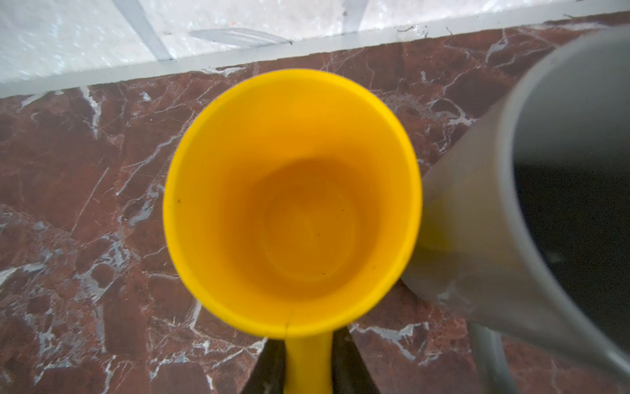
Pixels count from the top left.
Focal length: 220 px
### Where along the depth axis is the point at 156,42, counting from the camera, in mm?
The point at 156,42 sits about 231 mm away.

### Where along the depth axis is the point at 264,115, counting from the camera, in mm?
The point at 264,115 sits about 89 mm away.

### Where along the depth axis is the point at 453,109, counting from the camera, in mm?
The point at 453,109 sits about 175 mm away.

### Where along the depth axis is the point at 272,47, counting from the camera, in mm?
The point at 272,47 sits about 234 mm away.

